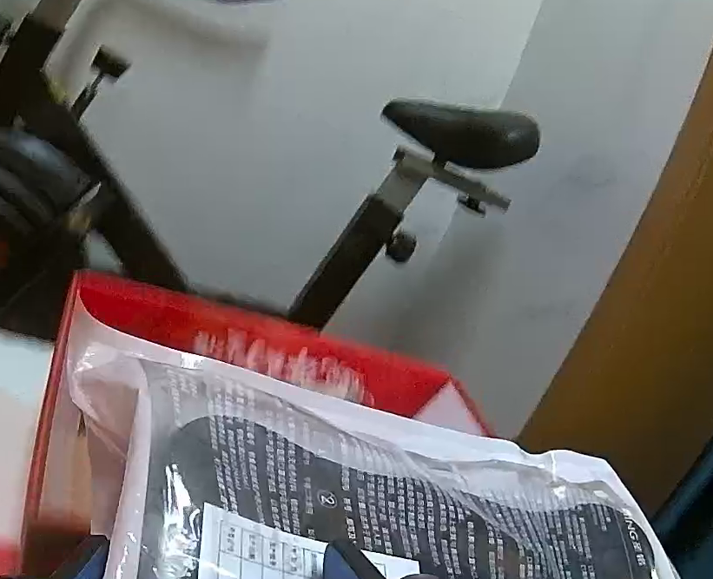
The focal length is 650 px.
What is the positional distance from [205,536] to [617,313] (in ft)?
2.537

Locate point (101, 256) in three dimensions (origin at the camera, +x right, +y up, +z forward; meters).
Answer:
(-0.395, 0.059, 0.964)

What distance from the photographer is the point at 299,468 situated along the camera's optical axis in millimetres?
158

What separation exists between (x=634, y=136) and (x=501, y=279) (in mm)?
358

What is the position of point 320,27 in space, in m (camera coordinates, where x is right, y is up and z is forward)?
(-0.048, 0.492, 1.148)

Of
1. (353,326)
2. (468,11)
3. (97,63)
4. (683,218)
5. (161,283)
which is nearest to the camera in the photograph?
(683,218)

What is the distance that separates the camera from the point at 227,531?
135 mm

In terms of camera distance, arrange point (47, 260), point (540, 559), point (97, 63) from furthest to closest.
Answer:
point (47, 260)
point (97, 63)
point (540, 559)

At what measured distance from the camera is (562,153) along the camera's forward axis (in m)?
1.041

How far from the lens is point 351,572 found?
115mm

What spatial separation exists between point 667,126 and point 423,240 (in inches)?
25.23

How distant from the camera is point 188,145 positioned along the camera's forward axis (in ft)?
3.812

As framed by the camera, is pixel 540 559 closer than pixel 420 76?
Yes

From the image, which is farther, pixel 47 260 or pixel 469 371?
pixel 469 371

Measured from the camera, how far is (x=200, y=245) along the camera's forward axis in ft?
4.052

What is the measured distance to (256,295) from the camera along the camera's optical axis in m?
1.299

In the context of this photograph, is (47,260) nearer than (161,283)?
Yes

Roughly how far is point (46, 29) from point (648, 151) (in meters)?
0.839

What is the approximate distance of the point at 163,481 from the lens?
5.41 inches

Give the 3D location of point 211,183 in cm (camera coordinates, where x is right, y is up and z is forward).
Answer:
(-26.7, 20.4, 119.8)

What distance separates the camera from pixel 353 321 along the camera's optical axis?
139.7cm

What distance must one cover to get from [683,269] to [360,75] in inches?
27.30

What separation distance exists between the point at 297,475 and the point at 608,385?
76.2cm
